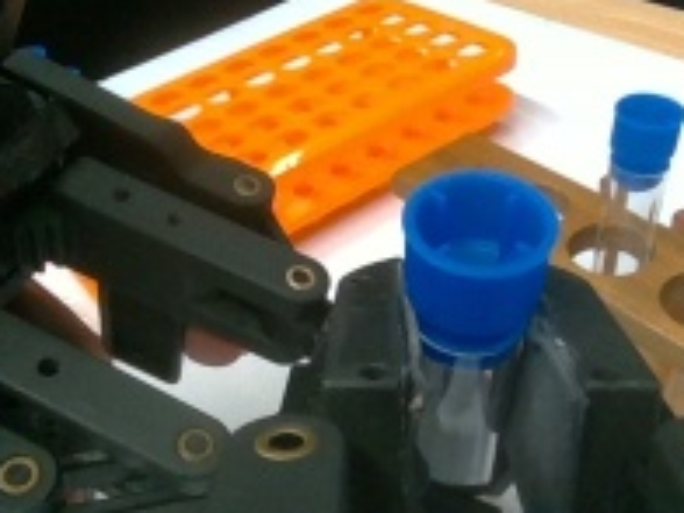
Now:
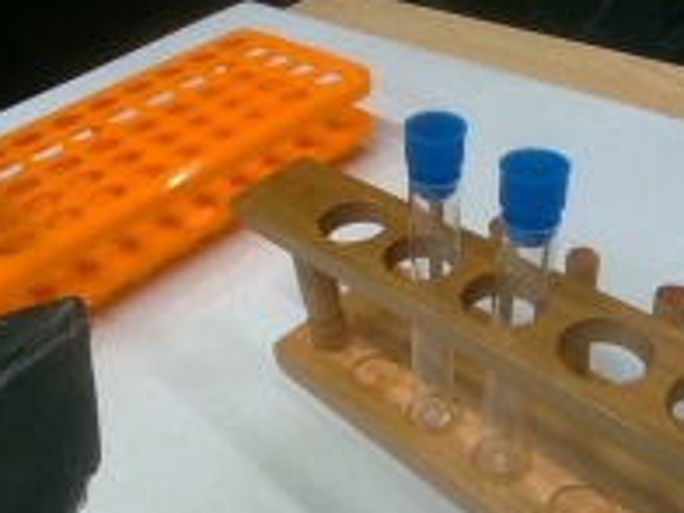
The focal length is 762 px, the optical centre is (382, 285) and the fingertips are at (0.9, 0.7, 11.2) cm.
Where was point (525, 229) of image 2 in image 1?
out of view
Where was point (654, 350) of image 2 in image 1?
out of view
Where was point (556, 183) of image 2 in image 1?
out of view
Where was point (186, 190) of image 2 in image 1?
[324, 159]
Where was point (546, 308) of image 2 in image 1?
out of view
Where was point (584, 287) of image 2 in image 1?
out of view
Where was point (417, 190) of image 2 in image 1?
[617, 177]
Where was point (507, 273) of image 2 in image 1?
out of view
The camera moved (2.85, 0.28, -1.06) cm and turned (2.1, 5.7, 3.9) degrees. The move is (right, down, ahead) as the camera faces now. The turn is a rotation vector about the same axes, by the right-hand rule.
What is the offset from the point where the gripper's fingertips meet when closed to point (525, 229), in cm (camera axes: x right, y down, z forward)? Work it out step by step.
In image 1: out of view, so can't triangulate
Estimated depth ≈ 17.8 cm
Right of the camera = (x − centre x) × depth / focal length = (525 − 382) × 17.8 / 762 = 3.3 cm
Down from the camera = (y − centre y) × depth / focal length = (229 − 285) × 17.8 / 762 = -1.3 cm
From the fingertips = (right, down, depth) − fingertips = (3.3, -1.3, 17.8) − (0.9, 0.7, 11.2) = (2.4, -2.0, 6.6) cm
Would closing now pinch that exact spot? no
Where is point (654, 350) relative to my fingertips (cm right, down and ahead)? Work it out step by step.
In image 1: out of view, so can't triangulate
Estimated depth ≈ 18.0 cm
Right of the camera = (x − centre x) × depth / focal length = (654 − 382) × 18.0 / 762 = 6.4 cm
Down from the camera = (y − centre y) × depth / focal length = (350 − 285) × 18.0 / 762 = 1.5 cm
From the fingertips = (right, down, depth) − fingertips = (6.4, 1.5, 18.0) − (0.9, 0.7, 11.2) = (5.5, 0.8, 6.8) cm
Would closing now pinch that exact spot? no
